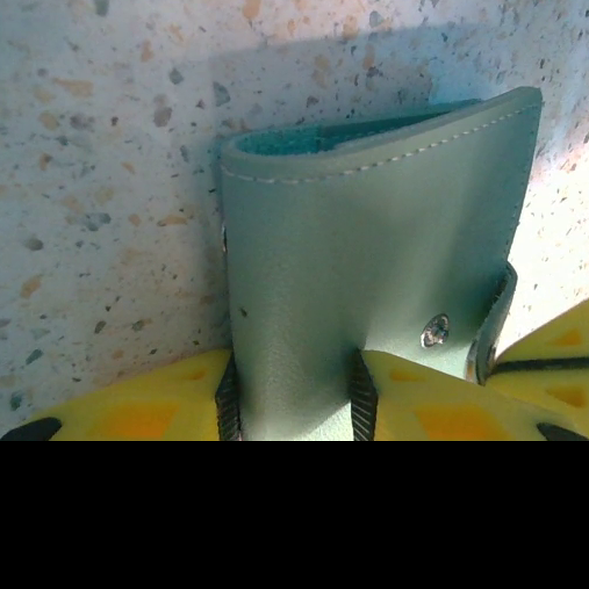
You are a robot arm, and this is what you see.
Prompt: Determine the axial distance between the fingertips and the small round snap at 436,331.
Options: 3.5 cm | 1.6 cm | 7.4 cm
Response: 1.6 cm

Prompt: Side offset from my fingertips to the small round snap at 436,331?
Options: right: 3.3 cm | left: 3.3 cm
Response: right: 3.3 cm

